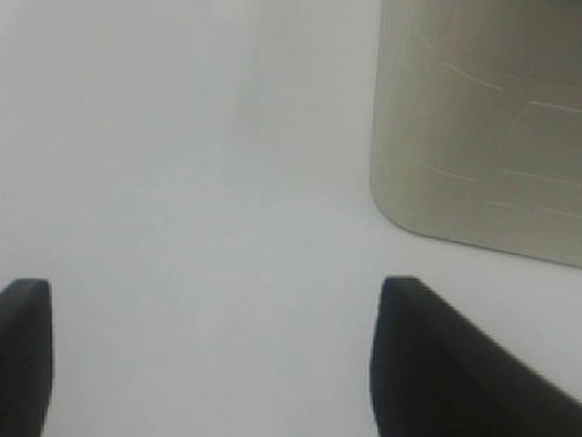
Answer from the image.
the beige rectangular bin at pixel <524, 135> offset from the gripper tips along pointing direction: 0.194 m.
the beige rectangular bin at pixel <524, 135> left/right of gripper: Right.
